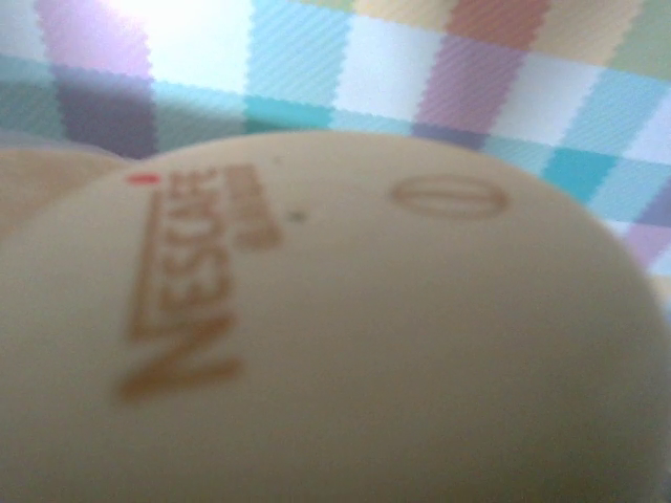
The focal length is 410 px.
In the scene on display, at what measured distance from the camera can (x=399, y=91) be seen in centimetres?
41.2

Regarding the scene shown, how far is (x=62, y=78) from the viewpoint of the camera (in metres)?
0.376

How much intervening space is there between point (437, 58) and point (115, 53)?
0.298 meters

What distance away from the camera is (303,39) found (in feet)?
1.223

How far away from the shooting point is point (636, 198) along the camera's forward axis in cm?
52.9

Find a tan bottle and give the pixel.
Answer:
(315,335)

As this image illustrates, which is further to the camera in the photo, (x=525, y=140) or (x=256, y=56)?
(x=525, y=140)

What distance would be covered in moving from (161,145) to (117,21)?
0.383 ft

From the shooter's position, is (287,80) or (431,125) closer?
(287,80)

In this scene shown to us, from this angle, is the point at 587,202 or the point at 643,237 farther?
the point at 643,237

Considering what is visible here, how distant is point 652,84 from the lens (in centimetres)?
42.8

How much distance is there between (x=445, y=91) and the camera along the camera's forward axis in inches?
16.36

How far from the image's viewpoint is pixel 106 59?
36.9 centimetres

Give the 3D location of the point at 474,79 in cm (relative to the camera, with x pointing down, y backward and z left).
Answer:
(-17.4, -40.9, -14.5)

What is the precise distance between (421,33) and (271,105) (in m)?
0.158

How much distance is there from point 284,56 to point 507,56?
216mm

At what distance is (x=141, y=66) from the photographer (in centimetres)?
37.6

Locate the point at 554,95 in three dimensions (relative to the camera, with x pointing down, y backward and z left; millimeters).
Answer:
(-165, -428, -236)
